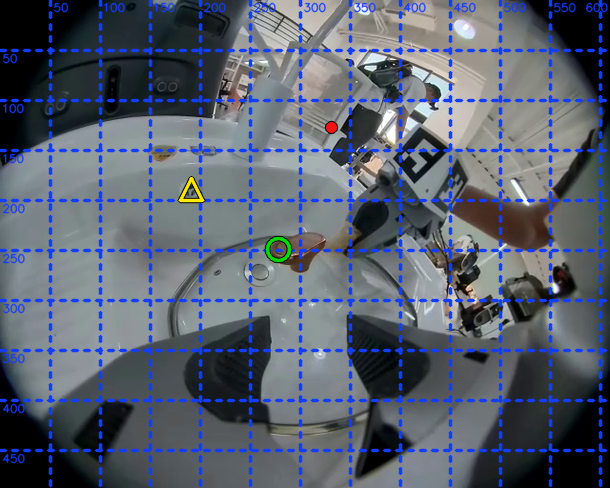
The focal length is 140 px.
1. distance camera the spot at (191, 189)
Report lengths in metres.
around 0.148 meters
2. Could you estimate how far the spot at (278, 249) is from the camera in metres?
around 0.139 meters
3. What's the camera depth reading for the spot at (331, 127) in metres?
around 0.733 meters
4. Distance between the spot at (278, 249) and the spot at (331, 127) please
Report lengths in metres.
around 0.955 meters
